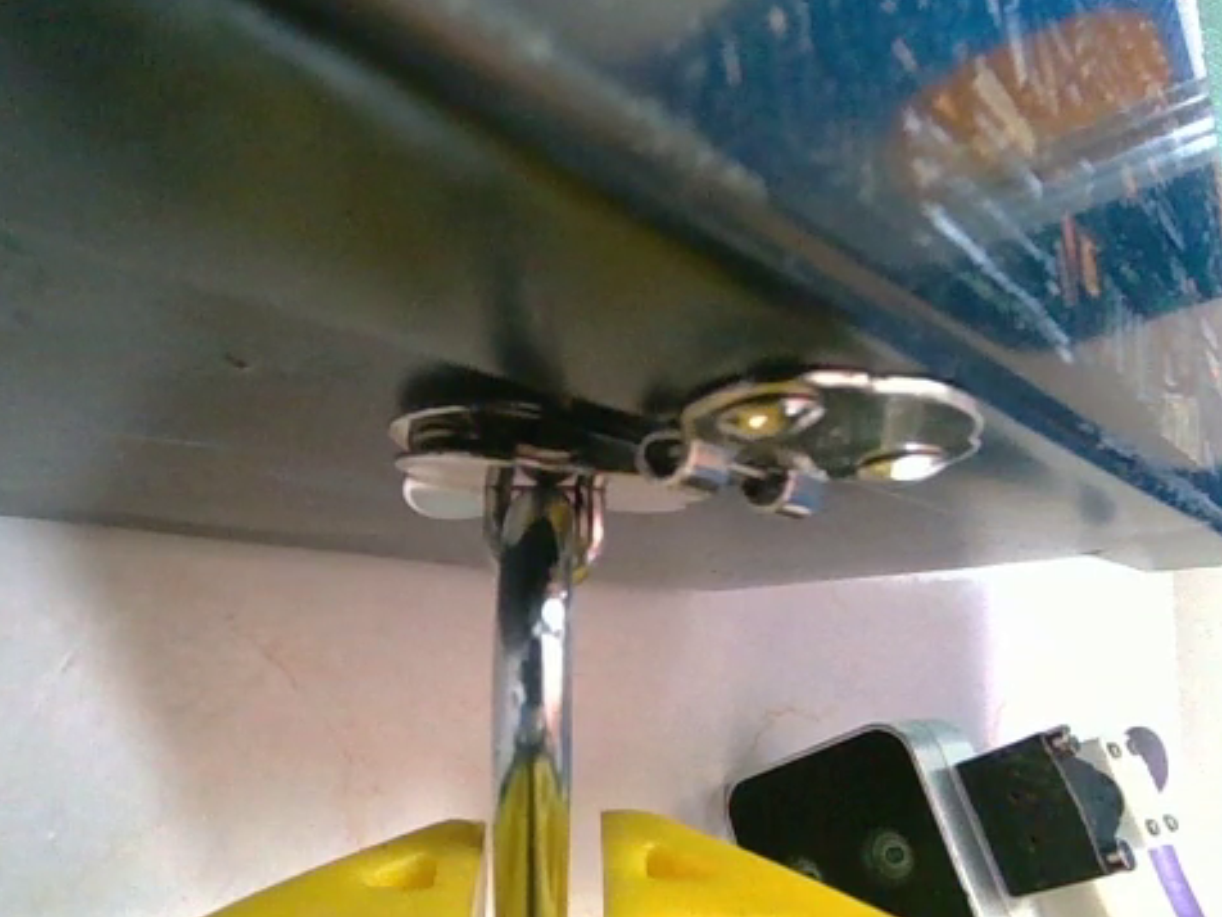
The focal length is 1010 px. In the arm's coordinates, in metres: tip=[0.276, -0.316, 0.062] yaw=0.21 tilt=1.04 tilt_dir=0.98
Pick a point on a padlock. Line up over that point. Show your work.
Padlock: pixel (527, 730)
Where the gripper would land: (268, 825)
Offset right in the image ≈ -0.018 m, ignoring height (the point only appears right of the landing spot because of the viewpoint)
Offset up in the image ≈ 0.014 m
Image right, in the arm's axes = (cos(yaw), sin(yaw)) = (cos(0.21), sin(0.21)) = (0.978, 0.208)
Image up, in the arm's axes = (-sin(yaw), cos(yaw)) = (-0.208, 0.978)
Move = offset right · image right + offset up · image up = -0.018 · (0.978, 0.208) + 0.014 · (-0.208, 0.978) = (-0.021, 0.010) m
New position = tip + move = (0.276, -0.316) + (-0.021, 0.010) = (0.255, -0.306) m
Length of the move = √((-0.021)² + 0.010²) = 0.023 m
Lined up before the move (within 0.02 m)? 0.023 ≥ 0.02, so no
